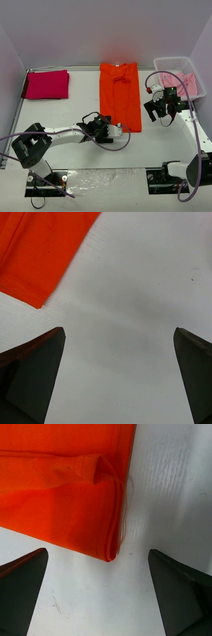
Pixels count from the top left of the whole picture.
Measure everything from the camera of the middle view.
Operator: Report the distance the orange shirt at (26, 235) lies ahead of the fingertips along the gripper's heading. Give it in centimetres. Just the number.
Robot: 13.8
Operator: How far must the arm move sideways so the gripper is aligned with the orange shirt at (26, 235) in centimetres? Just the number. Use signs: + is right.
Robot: -11.5
